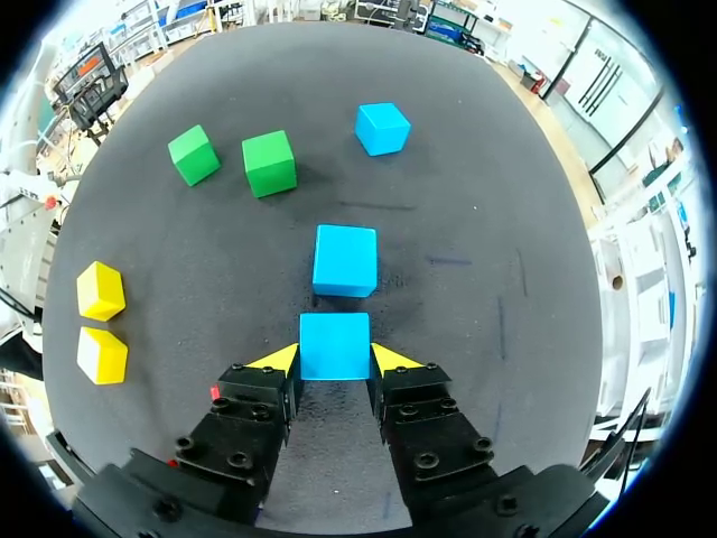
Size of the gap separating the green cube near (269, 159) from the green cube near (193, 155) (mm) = 27mm
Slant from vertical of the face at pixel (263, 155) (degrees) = 89°
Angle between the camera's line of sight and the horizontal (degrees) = 72°
